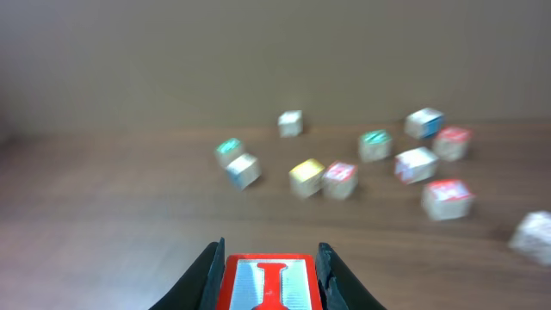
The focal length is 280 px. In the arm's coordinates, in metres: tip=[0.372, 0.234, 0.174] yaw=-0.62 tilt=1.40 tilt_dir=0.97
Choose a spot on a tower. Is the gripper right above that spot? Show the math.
Tower: pixel (269, 283)
Going straight down, the gripper lands at: (272, 256)
Offset right in the image ≈ 0.001 m
Offset up in the image ≈ -0.013 m
Image right, in the arm's axes = (cos(yaw), sin(yaw)) = (cos(-0.62), sin(-0.62)) = (0.814, -0.581)
Image up, in the arm's axes = (-sin(yaw), cos(yaw)) = (0.581, 0.814)
Move = offset right × image right + offset up × image up = 0.001 × (0.814, -0.581) + (-0.013) × (0.581, 0.814) = (-0.007, -0.011) m
Goal = tip + move = (0.372, 0.234) + (-0.007, -0.011) = (0.365, 0.223) m
Distance to move = √((-0.007)² + (-0.011)²) = 0.013 m
Lined up (within 0.02 m)? 0.013 < 0.02, so yes
